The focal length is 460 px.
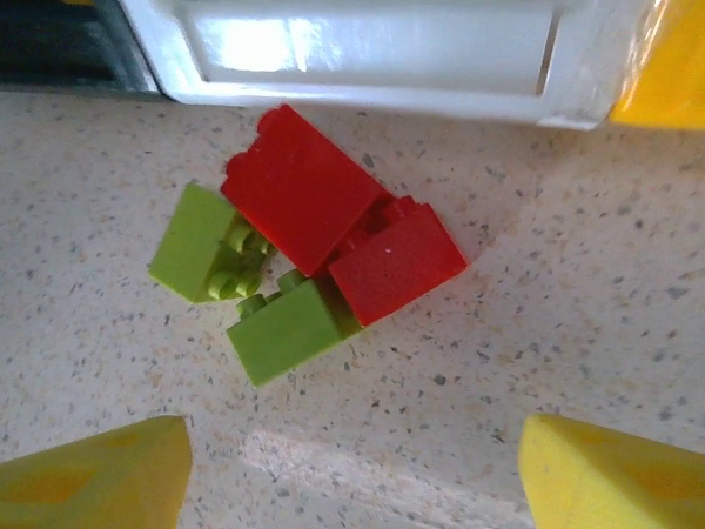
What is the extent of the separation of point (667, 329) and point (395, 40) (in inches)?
4.22

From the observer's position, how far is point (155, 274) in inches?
5.48

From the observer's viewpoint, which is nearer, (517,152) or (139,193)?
(517,152)

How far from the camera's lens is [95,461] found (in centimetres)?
7.1

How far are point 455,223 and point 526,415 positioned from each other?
0.204 feet

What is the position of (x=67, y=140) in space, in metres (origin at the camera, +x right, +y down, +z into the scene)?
(-0.119, -0.052, 0.189)

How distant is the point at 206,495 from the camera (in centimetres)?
17.1

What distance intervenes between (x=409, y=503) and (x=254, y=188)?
0.366ft

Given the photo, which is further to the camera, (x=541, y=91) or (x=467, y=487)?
(x=467, y=487)

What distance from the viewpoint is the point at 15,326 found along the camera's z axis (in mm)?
198

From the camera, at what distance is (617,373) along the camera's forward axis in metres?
0.13

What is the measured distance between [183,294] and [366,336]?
59mm

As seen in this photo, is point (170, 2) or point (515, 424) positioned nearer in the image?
point (170, 2)

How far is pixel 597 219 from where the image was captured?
0.436ft

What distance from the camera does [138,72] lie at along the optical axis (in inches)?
5.28

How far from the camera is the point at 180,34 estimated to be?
0.12 meters

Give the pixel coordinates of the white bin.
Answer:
[369,42]

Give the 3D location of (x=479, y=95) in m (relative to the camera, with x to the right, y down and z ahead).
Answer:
(0.030, -0.040, 0.110)
